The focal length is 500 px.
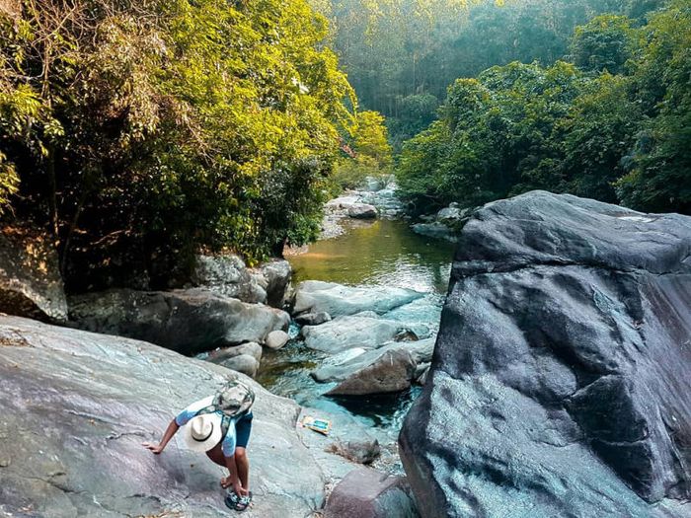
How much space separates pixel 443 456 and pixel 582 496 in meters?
1.15

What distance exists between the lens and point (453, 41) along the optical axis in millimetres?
62844

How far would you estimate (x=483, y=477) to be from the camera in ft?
14.3

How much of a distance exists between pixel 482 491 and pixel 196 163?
7.08m

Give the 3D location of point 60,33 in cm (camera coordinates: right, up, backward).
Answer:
(-393, 312, -695)

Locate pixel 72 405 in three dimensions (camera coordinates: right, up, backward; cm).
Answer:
(-256, -137, -473)

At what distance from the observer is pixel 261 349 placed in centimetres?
1120

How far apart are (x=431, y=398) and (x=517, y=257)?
2.11 m

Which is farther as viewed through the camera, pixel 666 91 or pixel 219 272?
pixel 666 91

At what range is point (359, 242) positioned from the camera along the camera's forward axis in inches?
1086

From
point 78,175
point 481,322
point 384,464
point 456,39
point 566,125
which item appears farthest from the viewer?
point 456,39

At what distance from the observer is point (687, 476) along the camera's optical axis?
4.52m

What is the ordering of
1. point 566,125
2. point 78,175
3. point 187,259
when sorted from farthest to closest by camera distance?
point 566,125, point 187,259, point 78,175

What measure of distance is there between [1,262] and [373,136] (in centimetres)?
4136

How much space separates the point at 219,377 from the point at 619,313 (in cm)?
532

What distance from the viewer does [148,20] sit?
7.47 m

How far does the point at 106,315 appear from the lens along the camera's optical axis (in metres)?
9.48

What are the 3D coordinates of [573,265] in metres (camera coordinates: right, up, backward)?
(2.67, -0.08, -5.91)

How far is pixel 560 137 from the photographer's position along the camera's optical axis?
24.7m

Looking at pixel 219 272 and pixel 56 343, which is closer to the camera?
pixel 56 343

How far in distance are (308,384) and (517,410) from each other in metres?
5.83

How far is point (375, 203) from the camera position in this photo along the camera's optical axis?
43375 mm
